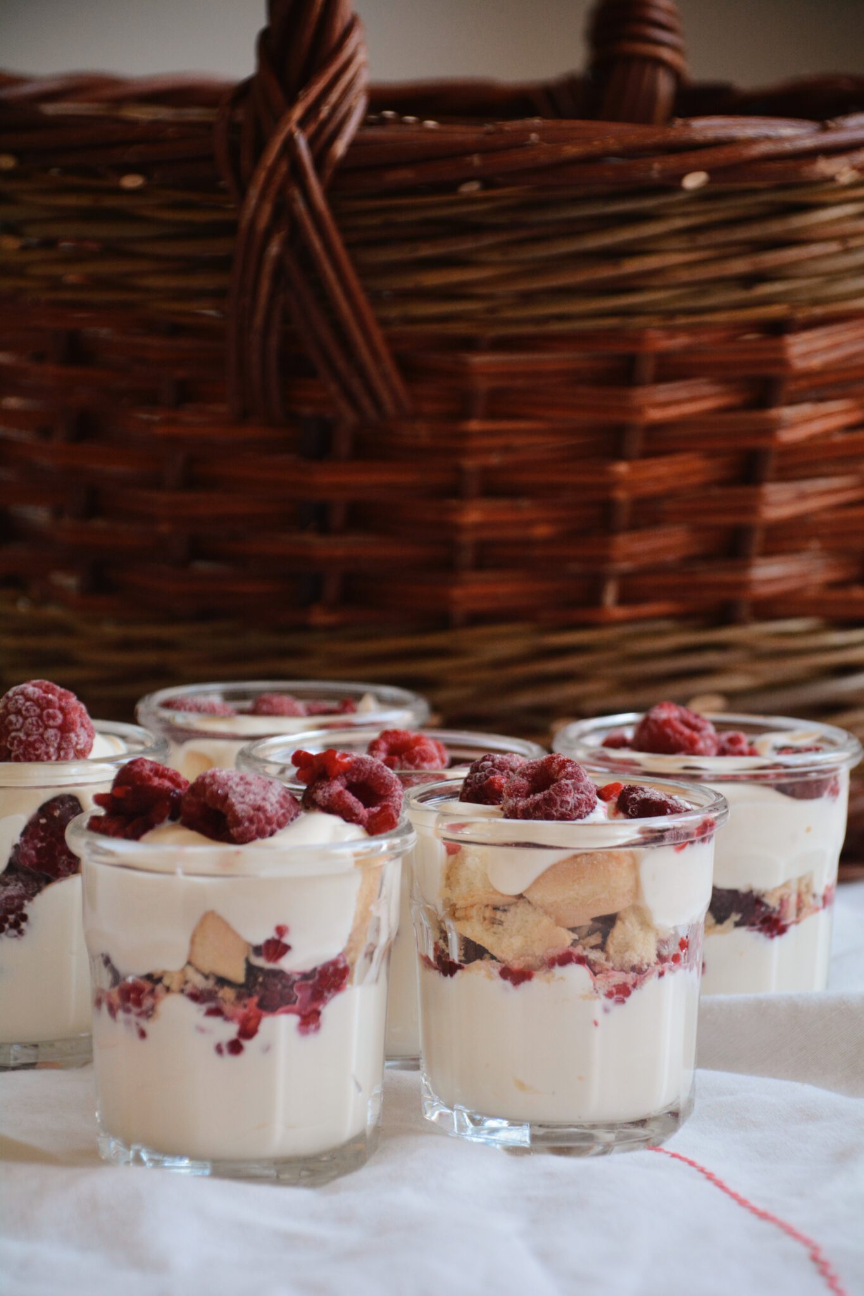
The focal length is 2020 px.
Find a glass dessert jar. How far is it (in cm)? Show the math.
Location: (561, 969)
Edge pixels: (548, 1146), (571, 822)
Span in pixels = sqrt((571 - 548)^2 + (1146 - 822)^2) = 325 px
Actual span ≈ 7.9 cm
Depth = focal length * actual span / span in pixels = 2020 * 7.9 / 325 = 49.1 cm
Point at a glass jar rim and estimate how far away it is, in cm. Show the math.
Location: (237, 854)
Edge pixels: (71, 849), (403, 854)
Span in pixels = sqrt((403 - 71)^2 + (854 - 849)^2) = 332 px
Actual span ≈ 7.7 cm
Depth = focal length * actual span / span in pixels = 2020 * 7.7 / 332 = 46.8 cm
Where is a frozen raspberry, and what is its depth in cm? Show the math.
Location: (237, 806)
Edge pixels: (180, 803), (299, 809)
Span in pixels = sqrt((299 - 180)^2 + (809 - 803)^2) = 119 px
Actual span ≈ 2.8 cm
Depth = focal length * actual span / span in pixels = 2020 * 2.8 / 119 = 47.5 cm
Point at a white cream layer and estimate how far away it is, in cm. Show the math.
Location: (244, 1085)
Edge pixels: (99, 1090), (381, 1069)
Span in pixels = sqrt((381 - 99)^2 + (1090 - 1069)^2) = 283 px
Actual span ≈ 6.6 cm
Depth = focal length * actual span / span in pixels = 2020 * 6.6 / 283 = 47.1 cm
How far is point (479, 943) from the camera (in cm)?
49.3
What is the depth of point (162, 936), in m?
0.467
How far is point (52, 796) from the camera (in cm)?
53.2
